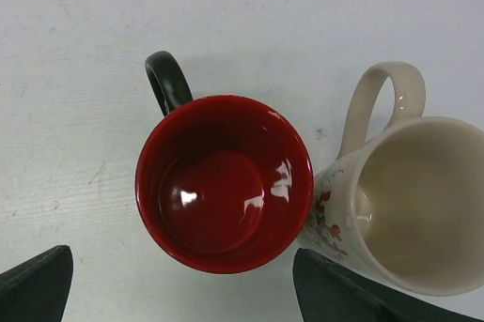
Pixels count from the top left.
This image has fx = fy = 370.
From this camera angle, which side of the cream mug @ (401,210) should you search to find the red mug @ (224,175): right or left? Answer: left
After swapping the cream mug @ (401,210) with the red mug @ (224,175), is the cream mug @ (401,210) on the left or right side of the red mug @ (224,175), as seen by the camera? Answer: left
